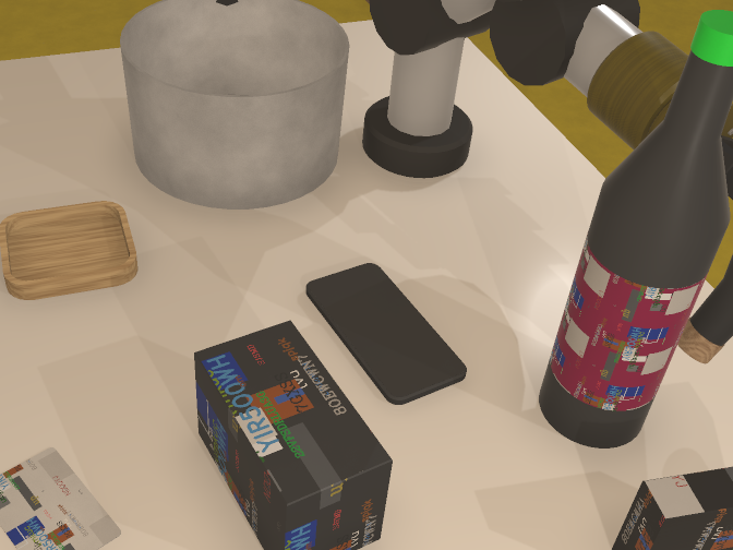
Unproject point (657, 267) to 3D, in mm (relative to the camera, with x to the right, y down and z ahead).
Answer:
(169, -4, 544)

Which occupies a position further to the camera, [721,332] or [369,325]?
[369,325]

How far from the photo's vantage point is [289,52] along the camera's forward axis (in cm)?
92.2

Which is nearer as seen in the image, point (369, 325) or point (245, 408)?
point (245, 408)

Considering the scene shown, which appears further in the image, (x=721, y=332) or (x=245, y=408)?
(x=721, y=332)

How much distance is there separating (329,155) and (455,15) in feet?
0.556

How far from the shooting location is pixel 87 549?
559 millimetres

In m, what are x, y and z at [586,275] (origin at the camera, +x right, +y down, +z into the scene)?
(0.138, 0.000, 0.585)

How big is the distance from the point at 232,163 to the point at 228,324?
153mm

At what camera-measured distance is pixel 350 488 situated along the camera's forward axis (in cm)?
52.4

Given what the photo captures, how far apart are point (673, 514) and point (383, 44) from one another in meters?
0.702

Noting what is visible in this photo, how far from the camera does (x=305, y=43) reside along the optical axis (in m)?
0.905

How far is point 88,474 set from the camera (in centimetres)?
60.0

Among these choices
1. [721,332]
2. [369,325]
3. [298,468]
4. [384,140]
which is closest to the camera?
[298,468]

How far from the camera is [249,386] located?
561 millimetres

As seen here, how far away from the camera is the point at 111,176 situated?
33.27 inches

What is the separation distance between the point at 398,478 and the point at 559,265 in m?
0.272

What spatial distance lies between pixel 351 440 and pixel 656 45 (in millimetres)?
361

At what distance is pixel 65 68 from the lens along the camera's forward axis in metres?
0.983

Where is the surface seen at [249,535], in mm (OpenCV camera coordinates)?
(-73, 161, 576)

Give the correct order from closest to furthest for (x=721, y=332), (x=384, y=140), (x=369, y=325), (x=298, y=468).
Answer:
(x=298, y=468)
(x=721, y=332)
(x=369, y=325)
(x=384, y=140)

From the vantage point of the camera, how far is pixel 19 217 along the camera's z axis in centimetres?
76.8

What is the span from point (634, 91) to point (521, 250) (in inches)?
7.68
